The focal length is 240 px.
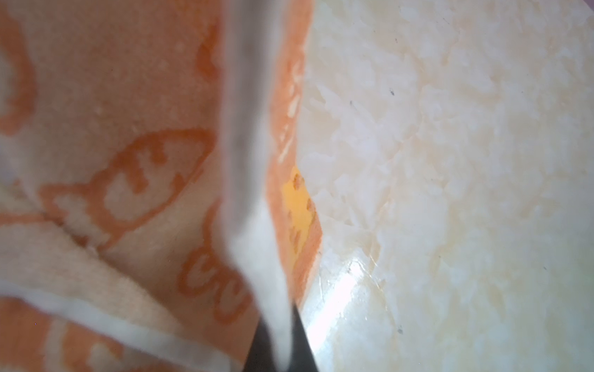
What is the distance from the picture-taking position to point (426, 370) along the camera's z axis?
0.519ft

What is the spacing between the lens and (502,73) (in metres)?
0.24

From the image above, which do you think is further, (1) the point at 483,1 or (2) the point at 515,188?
(1) the point at 483,1

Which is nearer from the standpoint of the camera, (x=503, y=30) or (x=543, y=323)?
(x=543, y=323)

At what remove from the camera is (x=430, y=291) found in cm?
16.9

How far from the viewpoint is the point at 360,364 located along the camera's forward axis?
14.6 centimetres

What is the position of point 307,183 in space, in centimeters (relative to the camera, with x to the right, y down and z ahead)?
(0.6, -0.2, 15.5)

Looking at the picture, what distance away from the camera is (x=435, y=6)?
0.23 metres

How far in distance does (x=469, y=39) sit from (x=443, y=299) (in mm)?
221

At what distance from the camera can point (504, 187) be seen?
209 millimetres

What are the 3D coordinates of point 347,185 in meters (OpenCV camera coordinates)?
(0.034, -0.001, 0.164)

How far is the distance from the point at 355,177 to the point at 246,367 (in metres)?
0.13

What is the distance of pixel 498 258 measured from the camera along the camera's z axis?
19.2cm

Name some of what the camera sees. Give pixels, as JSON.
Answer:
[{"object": "peach towel", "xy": [114, 111]}]

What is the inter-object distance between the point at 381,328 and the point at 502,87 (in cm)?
23.3

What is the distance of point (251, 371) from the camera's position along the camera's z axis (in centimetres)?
6.2

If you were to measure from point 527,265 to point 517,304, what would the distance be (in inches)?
1.25

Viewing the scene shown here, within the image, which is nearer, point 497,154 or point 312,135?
point 312,135
